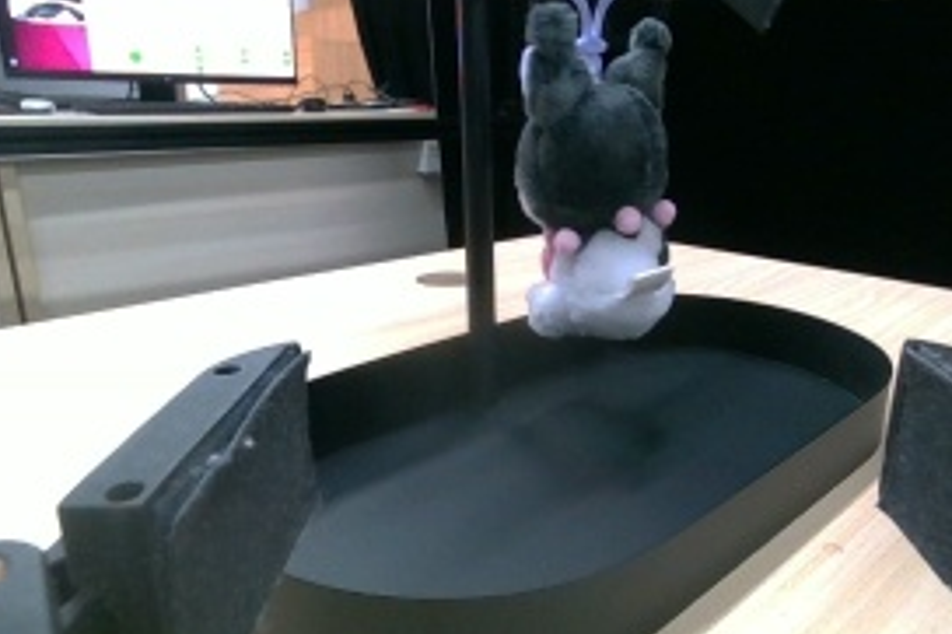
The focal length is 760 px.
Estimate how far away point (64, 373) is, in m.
0.38
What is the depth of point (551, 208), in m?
0.29
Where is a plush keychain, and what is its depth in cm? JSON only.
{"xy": [593, 148], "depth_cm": 28.1}
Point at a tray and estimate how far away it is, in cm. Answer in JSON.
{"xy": [558, 478], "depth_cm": 27.7}
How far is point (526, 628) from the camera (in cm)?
17.1
